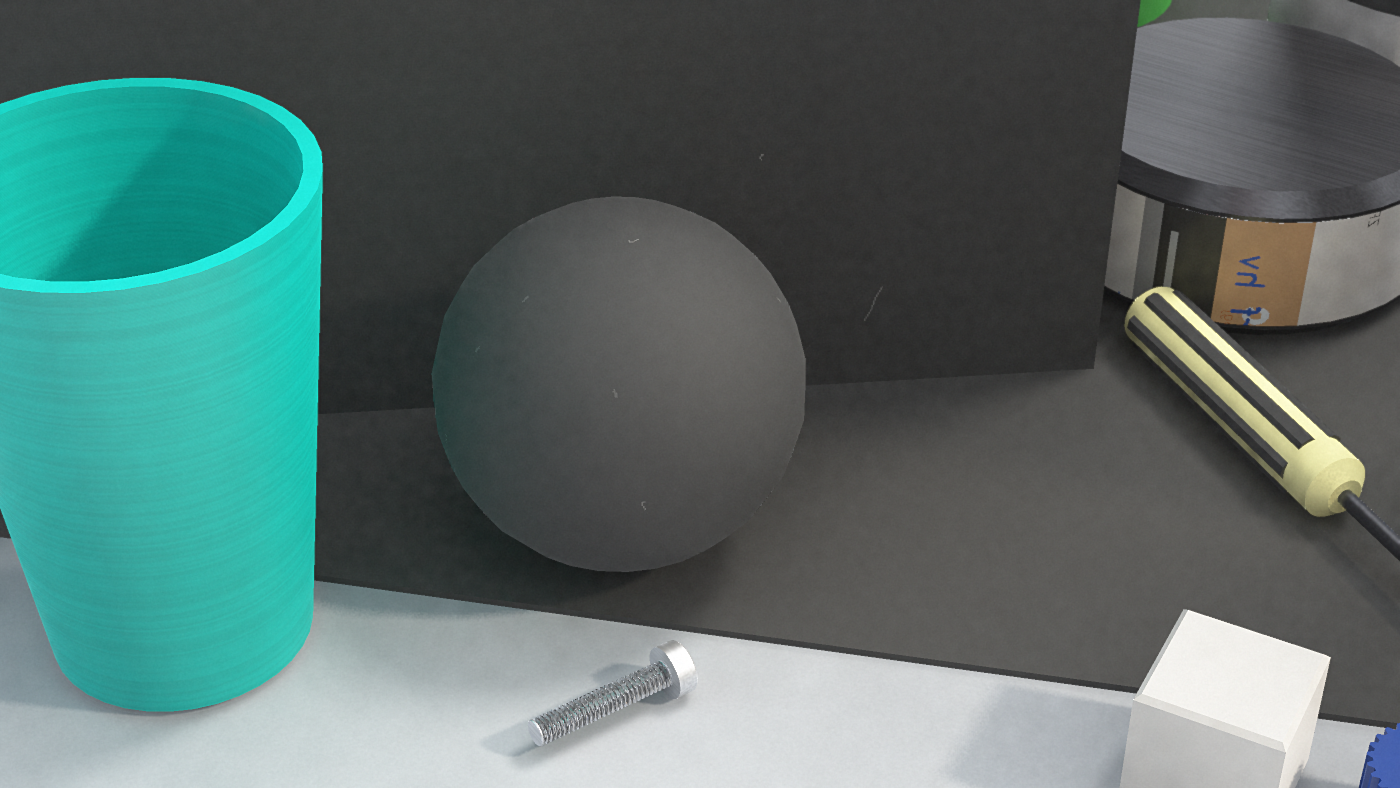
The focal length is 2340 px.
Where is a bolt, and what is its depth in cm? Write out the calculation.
Position in the image: (621, 693)
Edges: (530, 735), (692, 660)
Apparent span = √((692 − 530)² + (735 − 660)²) = 179 px
True span ≈ 3.1 cm
Depth = focal length × true span / apparent span = 2340 × 3.1 / 179 = 40.5 cm
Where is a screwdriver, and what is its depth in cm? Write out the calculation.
Position in the image: (1252, 408)
Edges: (1244, 453), (1297, 398)
Apparent span = √((1297 − 1244)² + (453 − 398)²) = 76 px
True span ≈ 1.5 cm
Depth = focal length × true span / apparent span = 2340 × 1.5 / 76 = 46.2 cm
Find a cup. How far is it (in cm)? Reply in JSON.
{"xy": [161, 382], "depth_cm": 35.0}
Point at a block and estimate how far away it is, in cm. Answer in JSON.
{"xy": [1224, 710], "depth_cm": 36.6}
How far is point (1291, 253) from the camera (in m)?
0.475
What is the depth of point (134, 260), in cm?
40.1
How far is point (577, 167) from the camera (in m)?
0.440
